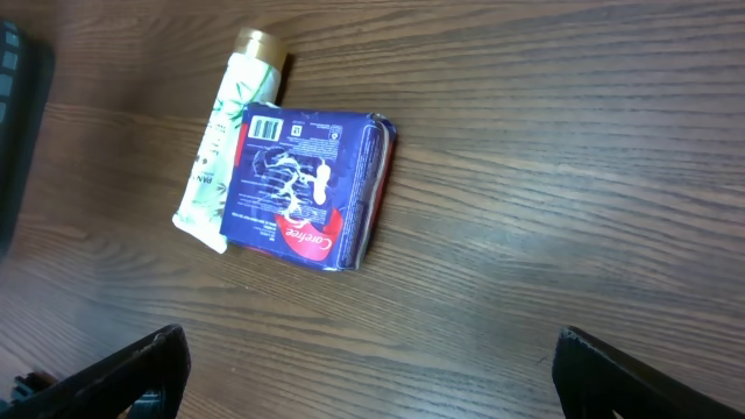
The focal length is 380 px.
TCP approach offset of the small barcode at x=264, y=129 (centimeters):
23.5
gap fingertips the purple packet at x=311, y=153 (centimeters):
21.4
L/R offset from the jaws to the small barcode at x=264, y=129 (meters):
left by 0.087
